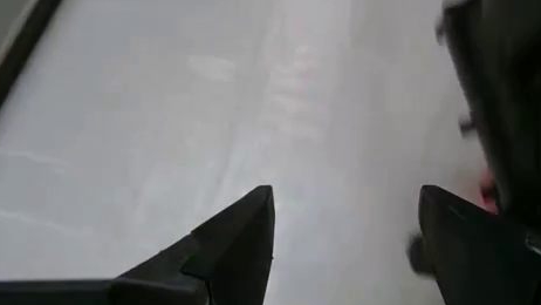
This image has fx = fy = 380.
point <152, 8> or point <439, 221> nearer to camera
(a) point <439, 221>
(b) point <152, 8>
(a) point <439, 221>

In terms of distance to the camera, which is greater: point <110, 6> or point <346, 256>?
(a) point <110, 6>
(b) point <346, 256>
(a) point <110, 6>

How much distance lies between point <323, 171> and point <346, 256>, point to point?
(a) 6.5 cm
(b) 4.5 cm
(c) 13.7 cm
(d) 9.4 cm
(d) 9.4 cm

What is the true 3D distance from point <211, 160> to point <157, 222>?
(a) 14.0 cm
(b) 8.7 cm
(b) 8.7 cm

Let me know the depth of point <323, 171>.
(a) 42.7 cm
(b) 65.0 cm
(a) 42.7 cm

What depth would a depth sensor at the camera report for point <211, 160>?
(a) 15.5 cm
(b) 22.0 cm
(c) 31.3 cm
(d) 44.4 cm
(d) 44.4 cm

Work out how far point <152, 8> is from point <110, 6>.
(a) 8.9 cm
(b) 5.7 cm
(b) 5.7 cm

